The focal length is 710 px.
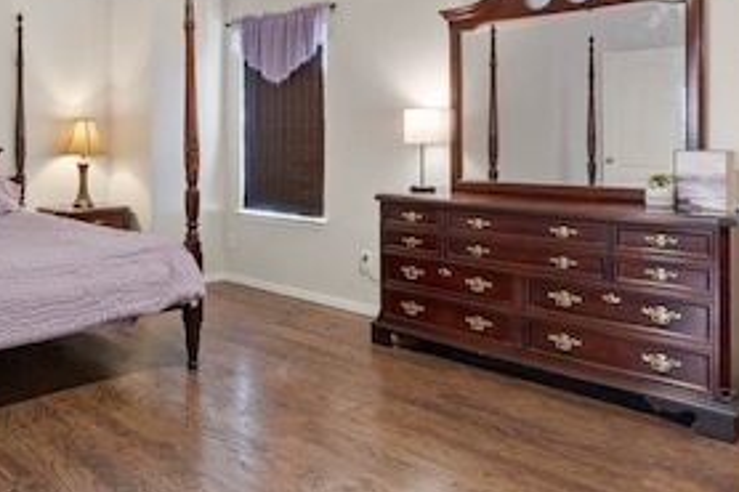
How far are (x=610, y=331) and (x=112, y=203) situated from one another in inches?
151

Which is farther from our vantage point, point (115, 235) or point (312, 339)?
point (312, 339)

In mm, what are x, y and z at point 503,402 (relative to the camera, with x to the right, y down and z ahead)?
(554, 688, 3690)

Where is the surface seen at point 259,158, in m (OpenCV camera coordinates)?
(-0.92, -0.73, 5.81)

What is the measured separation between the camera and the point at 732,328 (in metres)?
3.54

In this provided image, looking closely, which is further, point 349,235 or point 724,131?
point 349,235

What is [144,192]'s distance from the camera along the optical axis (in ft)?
17.9

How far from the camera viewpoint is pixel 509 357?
4.02 m

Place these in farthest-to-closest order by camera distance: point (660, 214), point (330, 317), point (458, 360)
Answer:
1. point (330, 317)
2. point (458, 360)
3. point (660, 214)

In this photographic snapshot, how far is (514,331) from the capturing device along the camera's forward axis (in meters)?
3.99

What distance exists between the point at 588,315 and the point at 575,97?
1219 millimetres

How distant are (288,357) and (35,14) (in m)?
3.36

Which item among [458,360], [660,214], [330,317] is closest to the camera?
[660,214]

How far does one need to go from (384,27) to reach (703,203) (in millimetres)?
2207

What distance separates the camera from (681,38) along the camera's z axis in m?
3.88

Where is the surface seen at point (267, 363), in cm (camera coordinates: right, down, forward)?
(-58, 62, 399)

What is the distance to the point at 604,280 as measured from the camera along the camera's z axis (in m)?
3.71

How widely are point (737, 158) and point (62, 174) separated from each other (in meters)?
4.41

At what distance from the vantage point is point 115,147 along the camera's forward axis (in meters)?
5.69

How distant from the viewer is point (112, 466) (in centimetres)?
263

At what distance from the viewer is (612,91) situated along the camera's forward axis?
411 centimetres

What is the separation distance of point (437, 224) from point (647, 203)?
991 mm

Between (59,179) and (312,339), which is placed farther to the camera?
(59,179)
